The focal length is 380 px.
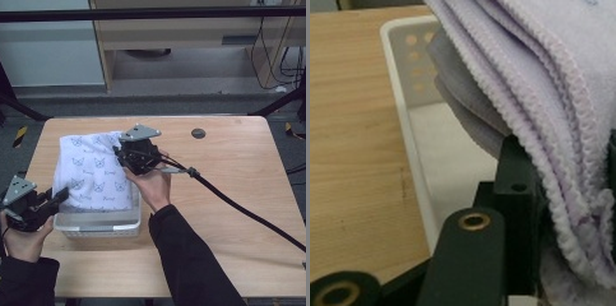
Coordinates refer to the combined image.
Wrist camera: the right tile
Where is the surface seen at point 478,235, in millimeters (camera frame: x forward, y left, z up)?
(66, -3, -14)

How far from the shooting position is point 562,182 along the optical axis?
8.7 cm

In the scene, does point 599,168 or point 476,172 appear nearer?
point 599,168

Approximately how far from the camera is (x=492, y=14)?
0.095 meters

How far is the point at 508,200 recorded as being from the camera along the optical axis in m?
0.075

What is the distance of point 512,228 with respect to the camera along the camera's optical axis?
7.6cm

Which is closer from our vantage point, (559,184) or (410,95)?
(559,184)

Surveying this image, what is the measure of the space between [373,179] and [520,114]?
23.7 centimetres

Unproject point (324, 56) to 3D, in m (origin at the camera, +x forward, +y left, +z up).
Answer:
(0.421, 0.140, 0.100)

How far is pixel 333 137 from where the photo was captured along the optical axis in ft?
1.125

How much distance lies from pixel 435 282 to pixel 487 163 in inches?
10.26

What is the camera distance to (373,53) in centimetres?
42.5

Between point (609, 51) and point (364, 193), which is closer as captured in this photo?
point (609, 51)

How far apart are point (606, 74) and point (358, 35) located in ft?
1.313

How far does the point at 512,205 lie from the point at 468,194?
222 mm

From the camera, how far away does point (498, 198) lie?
2.97 inches

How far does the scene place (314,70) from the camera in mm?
405
